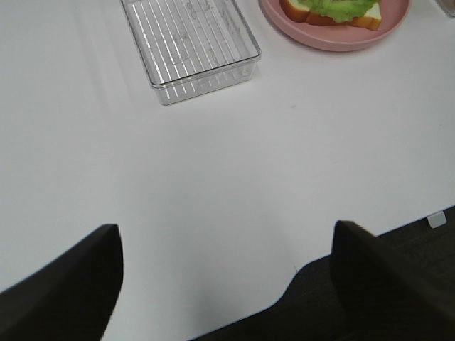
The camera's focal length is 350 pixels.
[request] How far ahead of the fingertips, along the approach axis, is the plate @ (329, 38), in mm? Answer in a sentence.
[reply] Ignoring sideways offset, the plate @ (329, 38) is ahead of the fingertips along the gripper's axis by 392 millimeters.
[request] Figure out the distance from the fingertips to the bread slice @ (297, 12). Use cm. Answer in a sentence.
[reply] Measured from the fingertips, the bread slice @ (297, 12) is 42.3 centimeters away.
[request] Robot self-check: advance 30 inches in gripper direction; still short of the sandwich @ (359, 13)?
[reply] No
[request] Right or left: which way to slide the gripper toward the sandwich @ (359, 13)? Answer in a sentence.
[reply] Measured against the claw, the sandwich @ (359, 13) lies right.
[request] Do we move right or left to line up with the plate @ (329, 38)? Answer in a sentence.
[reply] To center on the plate @ (329, 38), the arm must translate right.
